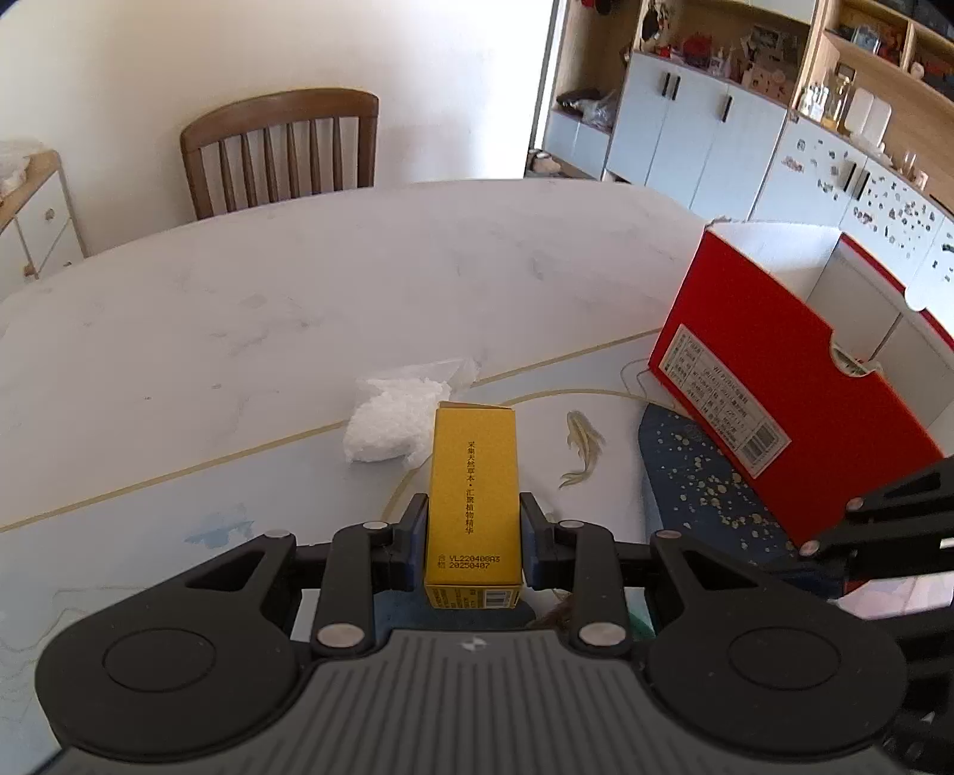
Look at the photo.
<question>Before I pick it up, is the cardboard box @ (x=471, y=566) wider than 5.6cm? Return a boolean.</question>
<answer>False</answer>
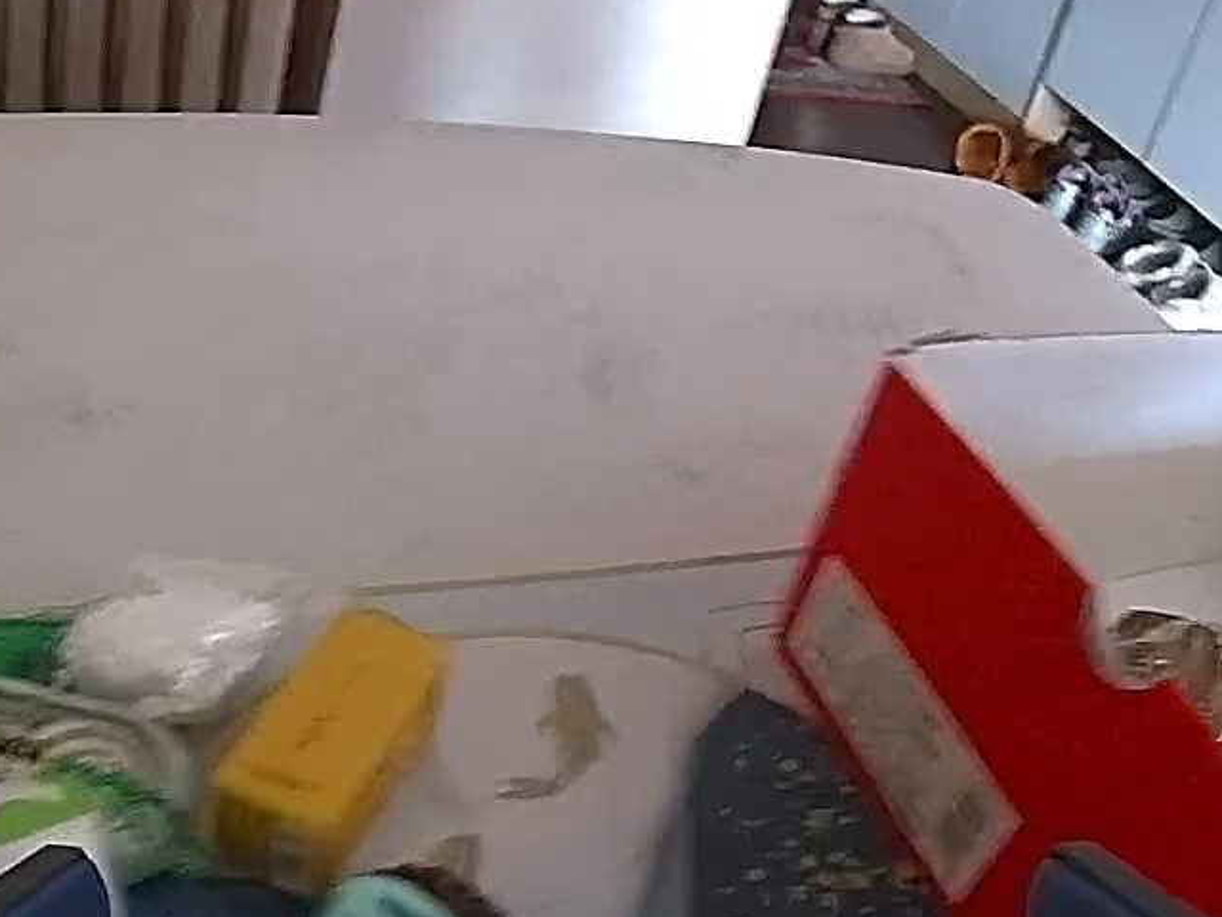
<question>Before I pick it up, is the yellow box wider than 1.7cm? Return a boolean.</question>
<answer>True</answer>
